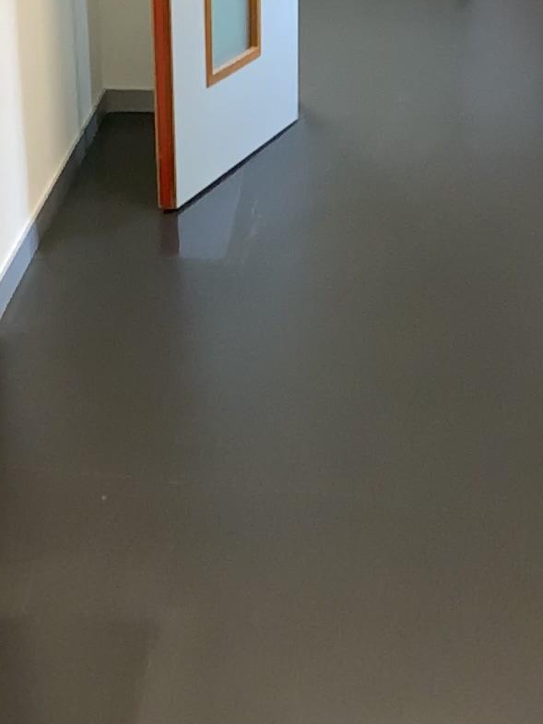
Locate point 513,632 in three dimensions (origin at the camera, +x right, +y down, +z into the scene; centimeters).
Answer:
(39, 43, 241)

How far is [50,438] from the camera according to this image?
9.78 ft

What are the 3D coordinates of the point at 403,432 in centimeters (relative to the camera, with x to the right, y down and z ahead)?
(26, 14, 298)

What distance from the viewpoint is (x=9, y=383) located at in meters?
3.18

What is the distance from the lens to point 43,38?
4141 mm

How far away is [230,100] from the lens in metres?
4.34

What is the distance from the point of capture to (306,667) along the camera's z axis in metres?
2.35

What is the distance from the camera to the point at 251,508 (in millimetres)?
2749

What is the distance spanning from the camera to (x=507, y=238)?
3837 mm

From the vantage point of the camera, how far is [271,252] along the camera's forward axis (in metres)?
3.79

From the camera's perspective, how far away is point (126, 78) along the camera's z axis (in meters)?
4.51

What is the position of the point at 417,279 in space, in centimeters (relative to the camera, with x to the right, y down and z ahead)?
(36, -20, 362)
